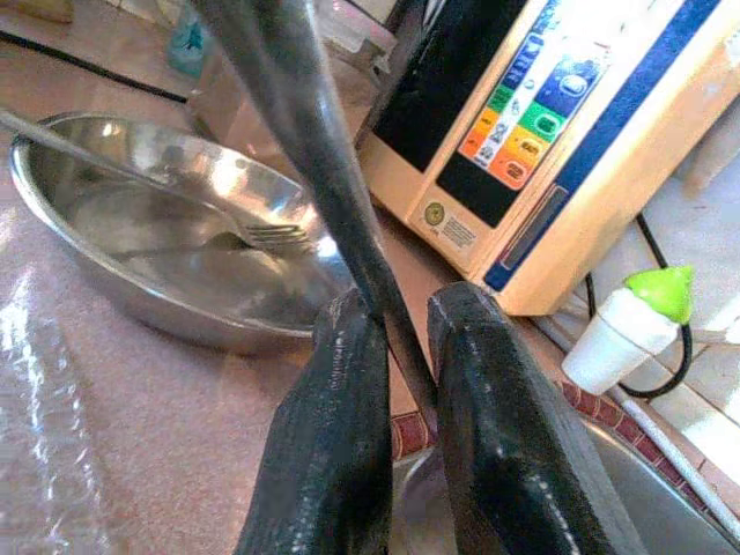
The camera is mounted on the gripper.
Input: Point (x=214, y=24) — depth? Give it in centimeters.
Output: The camera is 5.1 centimeters from point (x=214, y=24).
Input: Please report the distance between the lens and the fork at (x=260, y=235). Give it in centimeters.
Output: Approximately 28.1 centimeters.
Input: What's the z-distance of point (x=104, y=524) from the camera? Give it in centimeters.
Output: Around 11.8 centimeters.
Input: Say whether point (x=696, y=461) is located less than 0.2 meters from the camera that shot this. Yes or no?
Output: No
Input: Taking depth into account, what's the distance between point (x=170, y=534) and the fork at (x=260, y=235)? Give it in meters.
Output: Roughly 0.183 meters.
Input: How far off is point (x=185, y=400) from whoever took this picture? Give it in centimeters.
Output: Close to 16.2 centimeters.
